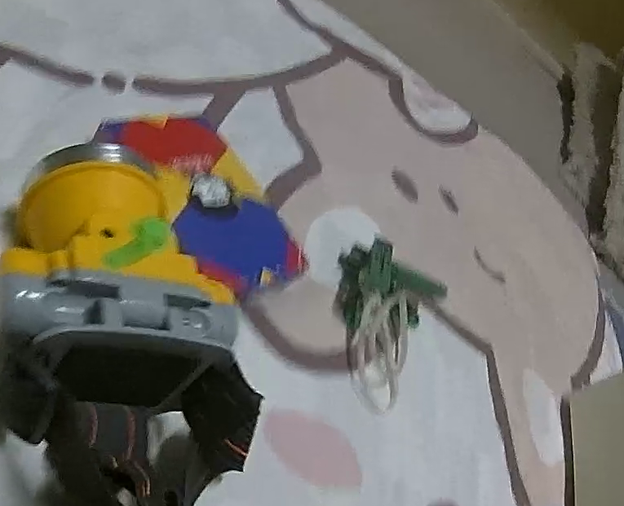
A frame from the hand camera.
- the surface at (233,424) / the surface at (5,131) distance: 6.2 inches
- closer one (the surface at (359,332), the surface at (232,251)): the surface at (232,251)
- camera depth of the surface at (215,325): 5.7 inches
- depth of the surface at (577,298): 18.7 inches
